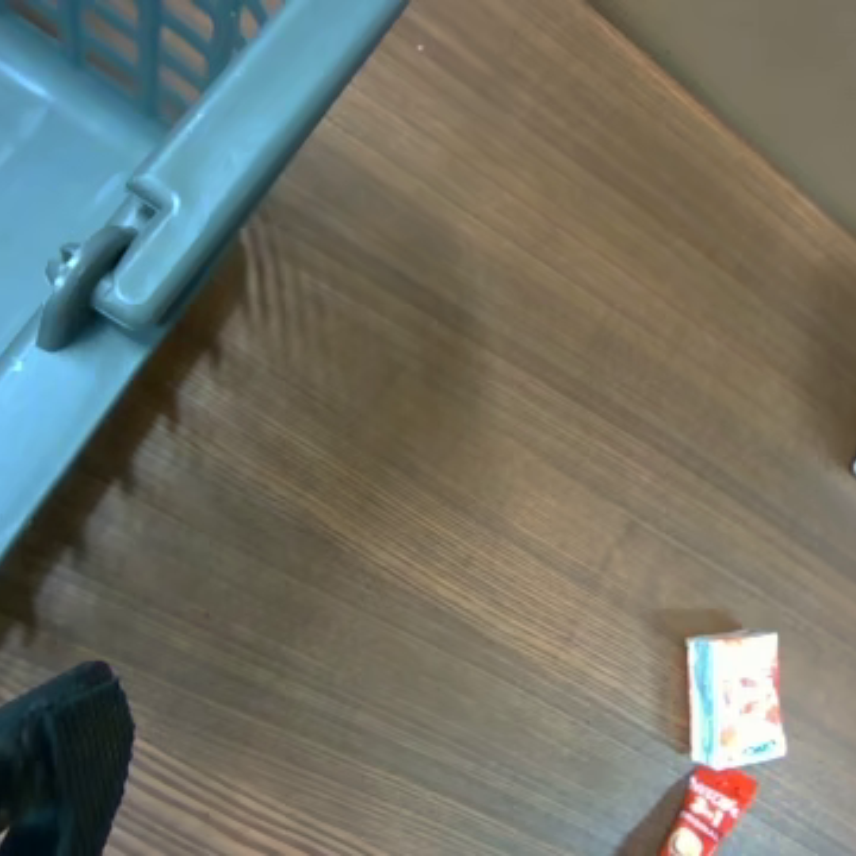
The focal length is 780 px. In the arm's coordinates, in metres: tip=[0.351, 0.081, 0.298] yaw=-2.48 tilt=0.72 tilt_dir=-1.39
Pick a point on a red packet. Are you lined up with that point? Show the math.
Red packet: pixel (721, 788)
Spot straight below the gripper: (275, 597)
Offset right in the picture ≈ 0.252 m
Offset up in the picture ≈ -0.110 m
Picture right, in the arm's axes = (cos(yaw), sin(yaw)) = (cos(-2.48), sin(-2.48)) = (-0.789, -0.614)
Picture up, in the arm's axes = (-sin(yaw), cos(yaw)) = (0.614, -0.789)
Move = offset right · picture right + offset up · picture up = 0.252 · (-0.789, -0.614) + (-0.110) · (0.614, -0.789) = (-0.266, -0.068) m
Target = tip + move = (0.351, 0.081) + (-0.266, -0.068) = (0.085, 0.013) m
Length of the move = √((-0.266)² + (-0.068)²) = 0.275 m
Lined up (within 0.02 m)? 0.275 ≥ 0.02, so no
